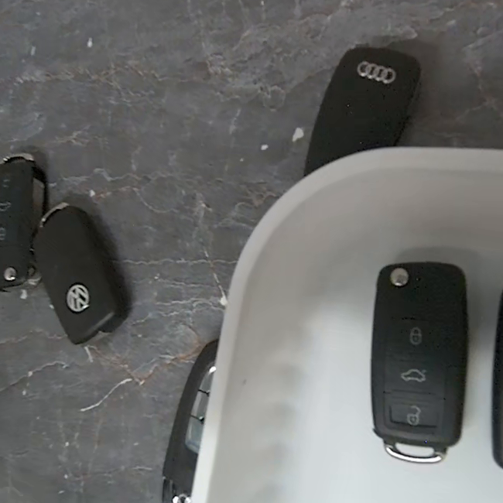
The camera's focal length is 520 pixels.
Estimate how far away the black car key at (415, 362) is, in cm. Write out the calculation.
Physical size ≈ 3.3 cm
Edge pixels: (371, 362), (465, 362)
Apparent size = 465 - 371 = 94 px
Distance from the camera = focal length × physical size / apparent size = 520 × 3.3 / 94 = 18.3 cm
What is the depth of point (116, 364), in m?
0.258
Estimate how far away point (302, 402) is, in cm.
21.8
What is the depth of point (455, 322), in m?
0.187
